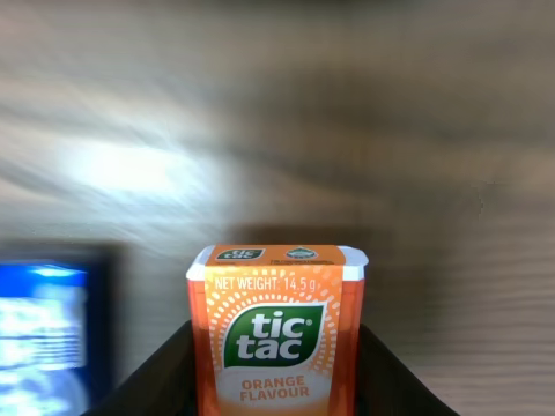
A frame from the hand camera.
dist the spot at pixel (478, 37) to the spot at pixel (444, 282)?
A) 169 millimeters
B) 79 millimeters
B
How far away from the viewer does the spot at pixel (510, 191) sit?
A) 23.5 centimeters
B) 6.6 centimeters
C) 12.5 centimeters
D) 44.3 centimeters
C
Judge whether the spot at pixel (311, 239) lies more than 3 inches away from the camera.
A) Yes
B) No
A
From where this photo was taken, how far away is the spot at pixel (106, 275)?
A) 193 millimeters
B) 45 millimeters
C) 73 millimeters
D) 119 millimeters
D
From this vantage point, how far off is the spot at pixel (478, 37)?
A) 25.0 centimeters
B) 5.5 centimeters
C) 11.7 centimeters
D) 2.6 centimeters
C
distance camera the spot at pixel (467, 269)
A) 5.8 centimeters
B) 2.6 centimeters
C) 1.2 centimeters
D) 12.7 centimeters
D
